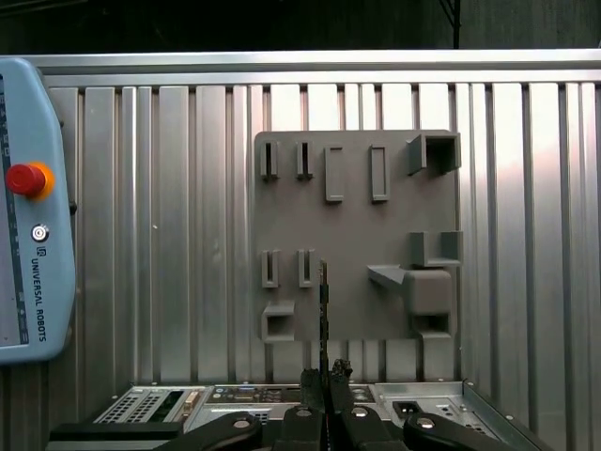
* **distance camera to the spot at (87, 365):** 388 millimetres
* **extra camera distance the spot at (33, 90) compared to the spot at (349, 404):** 231 millimetres
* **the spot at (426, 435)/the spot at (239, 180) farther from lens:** the spot at (239, 180)
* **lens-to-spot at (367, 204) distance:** 384 millimetres
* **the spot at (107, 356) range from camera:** 388 millimetres
